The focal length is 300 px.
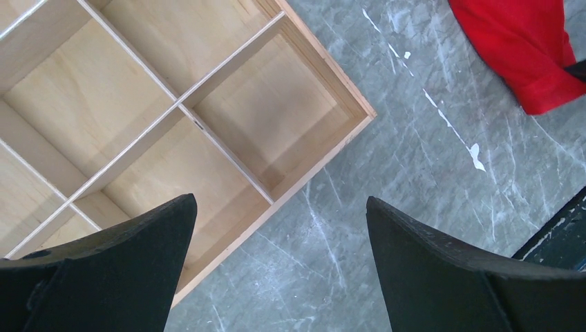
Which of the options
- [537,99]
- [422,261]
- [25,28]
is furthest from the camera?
[537,99]

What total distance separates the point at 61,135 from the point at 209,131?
0.133 m

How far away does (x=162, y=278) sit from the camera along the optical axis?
112 mm

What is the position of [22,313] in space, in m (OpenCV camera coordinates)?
(-0.052, 0.028, 0.057)

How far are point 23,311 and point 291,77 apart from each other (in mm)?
255

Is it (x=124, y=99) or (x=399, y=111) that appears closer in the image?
(x=124, y=99)

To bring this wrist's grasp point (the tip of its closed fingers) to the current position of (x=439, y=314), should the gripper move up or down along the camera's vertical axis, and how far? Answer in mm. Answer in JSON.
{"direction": "down", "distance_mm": 20}

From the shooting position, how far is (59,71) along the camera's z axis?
0.252 meters

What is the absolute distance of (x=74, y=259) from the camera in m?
0.069

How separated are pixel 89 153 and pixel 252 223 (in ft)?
0.522

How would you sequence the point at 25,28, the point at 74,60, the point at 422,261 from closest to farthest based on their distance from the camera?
the point at 422,261 < the point at 25,28 < the point at 74,60

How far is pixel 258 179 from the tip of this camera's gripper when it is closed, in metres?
0.139

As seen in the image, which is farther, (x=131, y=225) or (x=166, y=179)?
(x=166, y=179)

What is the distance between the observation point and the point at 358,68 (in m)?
0.292

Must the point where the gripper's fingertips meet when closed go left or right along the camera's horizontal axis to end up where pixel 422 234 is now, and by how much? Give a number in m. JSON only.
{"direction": "right", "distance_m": 0.048}

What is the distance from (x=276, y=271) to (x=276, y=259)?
0.012 meters

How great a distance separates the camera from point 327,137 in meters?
0.290

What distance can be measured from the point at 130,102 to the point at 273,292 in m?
0.226

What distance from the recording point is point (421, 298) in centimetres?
8.7

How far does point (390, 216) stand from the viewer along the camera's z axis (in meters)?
0.114

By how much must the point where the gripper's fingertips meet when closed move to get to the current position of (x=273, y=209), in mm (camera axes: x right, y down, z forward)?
(-9, 17, 95)

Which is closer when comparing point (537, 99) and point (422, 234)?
point (422, 234)

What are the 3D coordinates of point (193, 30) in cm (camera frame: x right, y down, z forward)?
(-8.8, -12.2, 26.4)

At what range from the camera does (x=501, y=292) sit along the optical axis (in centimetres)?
5.4

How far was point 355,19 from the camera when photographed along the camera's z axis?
28.7 centimetres

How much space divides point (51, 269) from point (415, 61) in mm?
322

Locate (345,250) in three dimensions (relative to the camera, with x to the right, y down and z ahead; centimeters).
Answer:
(5.6, 8.5, 31.0)
